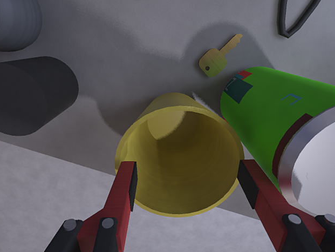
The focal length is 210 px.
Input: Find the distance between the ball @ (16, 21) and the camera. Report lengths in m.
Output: 0.142m
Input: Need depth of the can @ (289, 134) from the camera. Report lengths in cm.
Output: 10.0cm
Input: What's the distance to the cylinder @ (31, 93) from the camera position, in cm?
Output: 14.6cm
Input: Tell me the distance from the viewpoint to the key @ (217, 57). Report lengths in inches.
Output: 7.6in
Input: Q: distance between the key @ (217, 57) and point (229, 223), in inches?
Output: 52.9in
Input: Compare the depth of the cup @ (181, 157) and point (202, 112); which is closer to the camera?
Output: point (202, 112)
